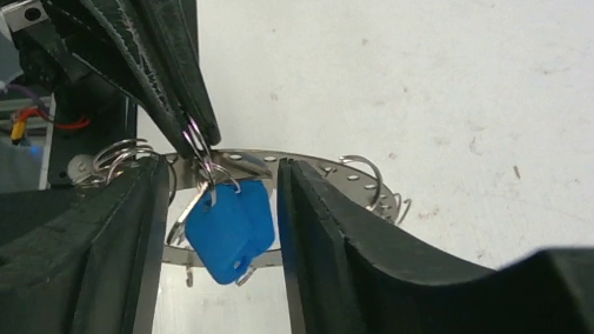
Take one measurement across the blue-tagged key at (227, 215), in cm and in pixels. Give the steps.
True size: about 2.2 cm
Edge pixels: (213, 192), (254, 258)
Size in the image = sqrt((254 - 213)^2 + (258 - 192)^2) = 78 px
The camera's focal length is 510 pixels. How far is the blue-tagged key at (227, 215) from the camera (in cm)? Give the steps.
Depth = focal length * true size / size in the image = 510 * 2.2 / 78 = 14.4 cm
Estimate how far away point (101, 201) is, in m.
0.11
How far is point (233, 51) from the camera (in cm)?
54.9
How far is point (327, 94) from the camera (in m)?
0.51
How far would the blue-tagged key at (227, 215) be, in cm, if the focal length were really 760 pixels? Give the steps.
Depth = focal length * true size / size in the image = 760 * 2.2 / 78 = 21.4 cm
